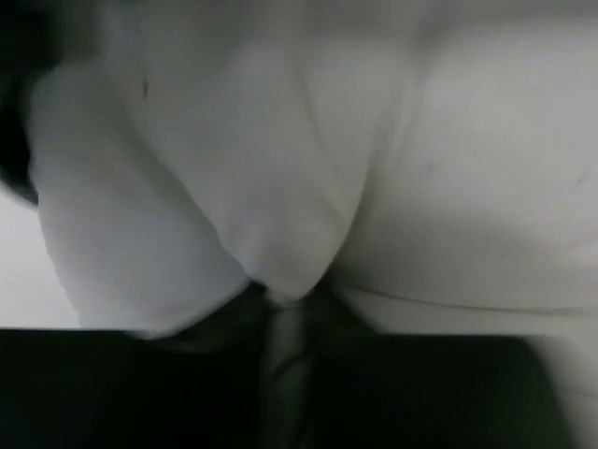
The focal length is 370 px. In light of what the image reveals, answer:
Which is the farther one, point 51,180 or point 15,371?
point 51,180

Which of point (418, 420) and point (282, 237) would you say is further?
point (282, 237)

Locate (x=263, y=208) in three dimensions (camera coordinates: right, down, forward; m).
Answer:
(-0.018, -0.006, 0.149)

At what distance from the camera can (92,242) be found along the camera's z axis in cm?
17.8

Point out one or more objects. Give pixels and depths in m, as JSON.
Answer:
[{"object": "pillow", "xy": [290, 215], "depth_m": 0.147}]

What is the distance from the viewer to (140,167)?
6.58 inches

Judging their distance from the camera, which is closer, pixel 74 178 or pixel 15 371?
pixel 15 371

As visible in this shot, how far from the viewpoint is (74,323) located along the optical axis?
0.258 meters

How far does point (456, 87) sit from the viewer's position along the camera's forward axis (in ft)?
0.432

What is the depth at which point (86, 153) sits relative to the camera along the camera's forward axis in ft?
0.557

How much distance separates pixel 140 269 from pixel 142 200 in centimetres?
3.4

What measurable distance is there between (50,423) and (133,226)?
157 mm

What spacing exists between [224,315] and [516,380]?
0.071 metres

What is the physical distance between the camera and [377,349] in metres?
0.033

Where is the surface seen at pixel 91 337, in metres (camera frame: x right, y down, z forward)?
(-0.020, 0.011, 0.034)

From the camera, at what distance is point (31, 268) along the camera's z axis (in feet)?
0.861

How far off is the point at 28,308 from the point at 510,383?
12.60 inches

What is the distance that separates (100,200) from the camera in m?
0.173
